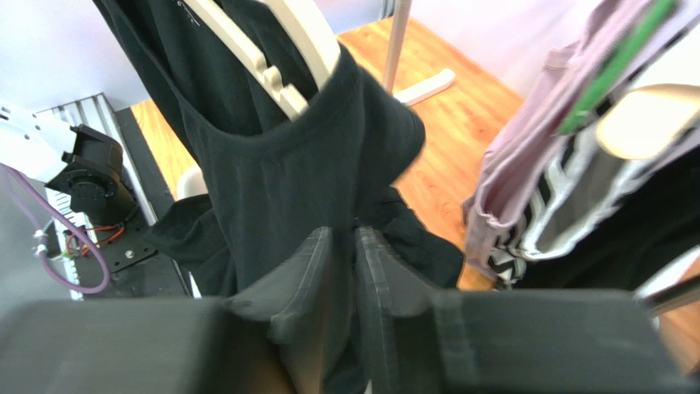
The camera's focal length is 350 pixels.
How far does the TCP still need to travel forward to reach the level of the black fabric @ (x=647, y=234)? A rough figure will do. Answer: roughly 6 centimetres
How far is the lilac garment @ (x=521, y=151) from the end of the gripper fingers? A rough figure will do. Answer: roughly 21 centimetres
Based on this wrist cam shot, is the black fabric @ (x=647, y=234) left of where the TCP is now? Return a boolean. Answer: false
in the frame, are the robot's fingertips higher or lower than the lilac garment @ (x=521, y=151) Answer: lower
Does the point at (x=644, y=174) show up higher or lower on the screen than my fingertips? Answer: higher
